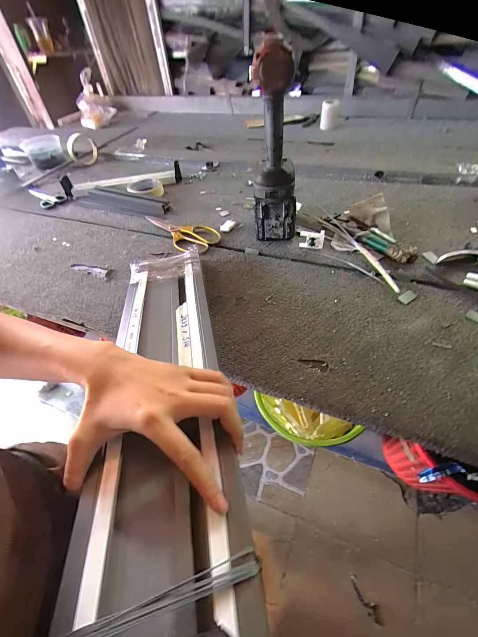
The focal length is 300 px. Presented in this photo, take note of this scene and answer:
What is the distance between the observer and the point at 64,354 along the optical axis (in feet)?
0.929

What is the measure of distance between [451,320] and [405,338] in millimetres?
76

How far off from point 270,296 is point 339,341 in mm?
134

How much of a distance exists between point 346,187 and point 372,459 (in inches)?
37.66

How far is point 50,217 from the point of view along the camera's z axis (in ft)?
2.470

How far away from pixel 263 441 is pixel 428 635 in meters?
0.800

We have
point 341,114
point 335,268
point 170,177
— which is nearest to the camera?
point 335,268

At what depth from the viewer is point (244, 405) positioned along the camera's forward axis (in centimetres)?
119.9

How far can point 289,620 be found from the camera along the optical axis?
998 millimetres

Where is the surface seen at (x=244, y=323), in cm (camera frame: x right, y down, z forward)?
(0.8, 0.8, 45.3)

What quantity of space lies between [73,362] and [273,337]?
25.6 centimetres

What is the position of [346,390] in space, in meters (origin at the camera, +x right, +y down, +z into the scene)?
(0.133, 0.089, 0.364)

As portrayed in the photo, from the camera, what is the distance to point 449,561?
1086 millimetres

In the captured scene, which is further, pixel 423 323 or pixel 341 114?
pixel 341 114

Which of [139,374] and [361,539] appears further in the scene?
[361,539]

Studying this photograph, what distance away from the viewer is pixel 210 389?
0.251 metres

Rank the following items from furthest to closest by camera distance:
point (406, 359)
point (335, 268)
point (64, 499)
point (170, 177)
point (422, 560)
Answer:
1. point (422, 560)
2. point (170, 177)
3. point (335, 268)
4. point (406, 359)
5. point (64, 499)

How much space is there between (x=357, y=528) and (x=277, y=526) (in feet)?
1.020

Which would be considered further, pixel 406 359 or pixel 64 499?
pixel 406 359

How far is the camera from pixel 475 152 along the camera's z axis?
1392 millimetres

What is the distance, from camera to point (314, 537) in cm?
114.1

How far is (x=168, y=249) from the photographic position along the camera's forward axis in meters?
0.607

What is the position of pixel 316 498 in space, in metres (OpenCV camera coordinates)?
(0.322, 0.748, 1.230)
